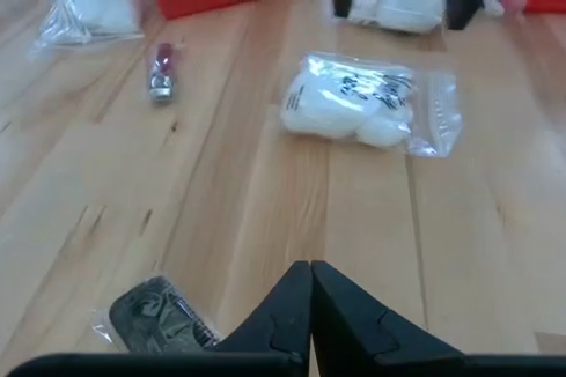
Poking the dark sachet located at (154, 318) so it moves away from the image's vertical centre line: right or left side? right
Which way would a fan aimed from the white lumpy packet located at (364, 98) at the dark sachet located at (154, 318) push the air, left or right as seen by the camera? left
